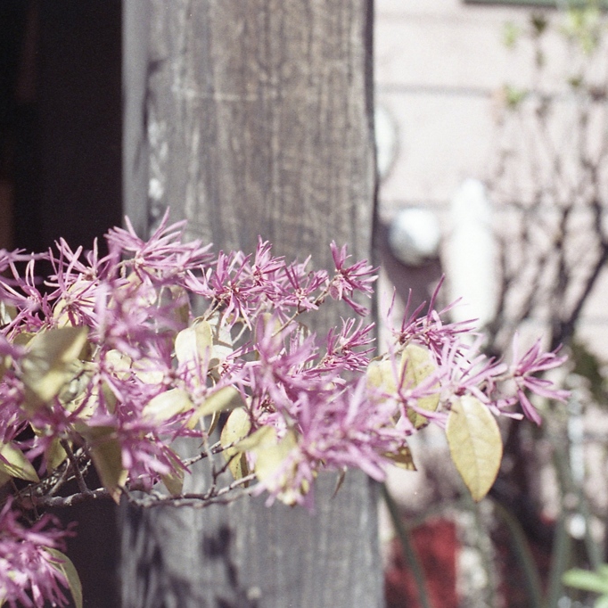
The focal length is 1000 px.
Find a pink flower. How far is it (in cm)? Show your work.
Position in the image: (350, 278)
Endpoints: (333, 242), (365, 315)
Span in pixels = √((365 − 333)² + (315 − 242)²) = 80 px
Actual span ≈ 3.7 cm
Distance = focal length × actual span / span in pixels = 1000 × 3.7 / 80 = 46.2 cm
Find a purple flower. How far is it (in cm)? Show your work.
Position in the image: (531, 378)
Endpoints: (534, 342), (538, 423)
Span in pixels = √((538 − 534)² + (423 − 342)²) = 81 px
Actual span ≈ 3.2 cm
Distance = focal length × actual span / span in pixels = 1000 × 3.2 / 81 = 39.5 cm
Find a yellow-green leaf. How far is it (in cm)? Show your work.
Position in the image: (473, 445)
Endpoints: (465, 395), (482, 498)
Span in pixels = √((482 − 465)² + (498 − 395)²) = 104 px
Actual span ≈ 4.0 cm
Distance = focal length × actual span / span in pixels = 1000 × 4.0 / 104 = 38.5 cm
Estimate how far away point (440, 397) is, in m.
0.39
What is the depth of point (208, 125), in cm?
66.0
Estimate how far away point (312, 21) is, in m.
0.67
